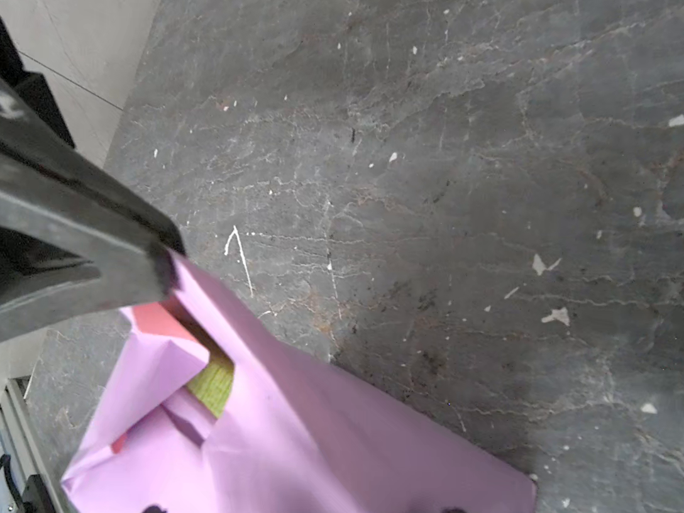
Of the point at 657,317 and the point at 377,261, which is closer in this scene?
the point at 657,317

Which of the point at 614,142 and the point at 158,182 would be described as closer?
the point at 614,142

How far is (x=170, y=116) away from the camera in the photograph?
488mm

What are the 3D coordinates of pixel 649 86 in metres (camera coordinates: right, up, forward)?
(0.135, 0.070, 0.206)

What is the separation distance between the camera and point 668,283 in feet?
0.596

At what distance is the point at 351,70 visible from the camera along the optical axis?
0.323 meters

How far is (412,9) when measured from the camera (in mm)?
302

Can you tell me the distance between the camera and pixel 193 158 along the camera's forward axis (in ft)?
1.419

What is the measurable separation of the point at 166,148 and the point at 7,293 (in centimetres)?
40.5

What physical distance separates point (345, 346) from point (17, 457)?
1.771ft

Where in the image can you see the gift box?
[213,387]

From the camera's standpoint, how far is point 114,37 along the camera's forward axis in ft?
2.076

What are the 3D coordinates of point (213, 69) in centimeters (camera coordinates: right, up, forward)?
(-13.9, 18.5, 45.2)

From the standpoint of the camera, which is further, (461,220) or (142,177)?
(142,177)

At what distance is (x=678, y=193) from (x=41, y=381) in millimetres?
677

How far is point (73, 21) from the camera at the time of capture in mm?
591

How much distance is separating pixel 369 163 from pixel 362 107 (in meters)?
0.044

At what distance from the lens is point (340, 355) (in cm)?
26.4
